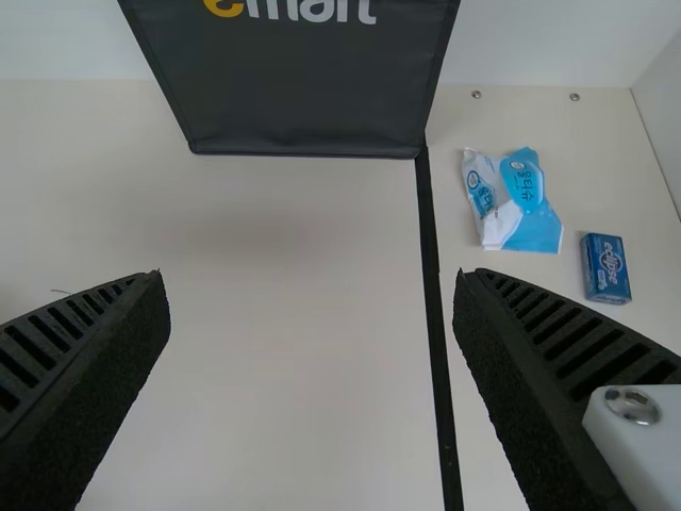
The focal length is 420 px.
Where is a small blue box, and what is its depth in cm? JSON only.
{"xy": [603, 261], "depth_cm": 45.9}
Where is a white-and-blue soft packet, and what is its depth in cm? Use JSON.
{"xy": [516, 218], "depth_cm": 44.5}
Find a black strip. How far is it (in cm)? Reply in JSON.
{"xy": [450, 473], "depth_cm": 38.4}
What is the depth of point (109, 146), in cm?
53.5
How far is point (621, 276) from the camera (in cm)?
45.2
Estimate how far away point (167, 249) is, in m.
0.474
